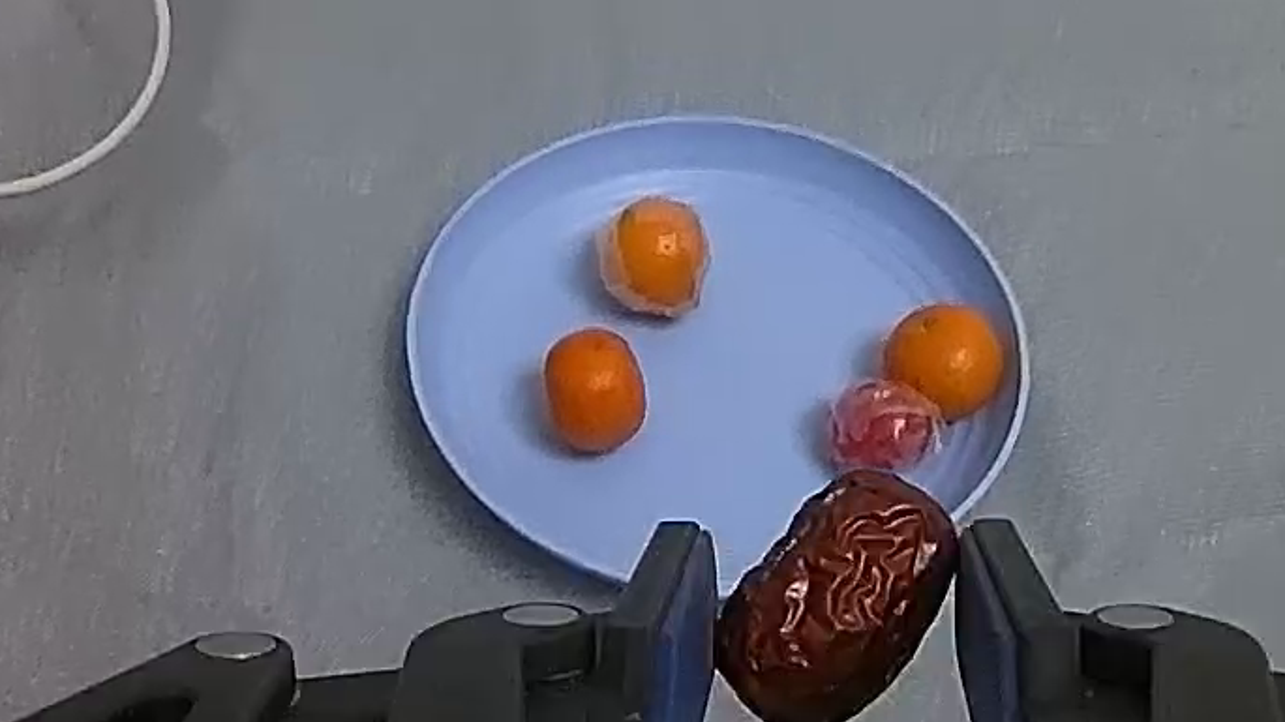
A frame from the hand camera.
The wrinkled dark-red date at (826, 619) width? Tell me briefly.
Probably around 1.8cm.
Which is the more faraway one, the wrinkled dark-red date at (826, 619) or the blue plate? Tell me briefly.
The blue plate is more distant.
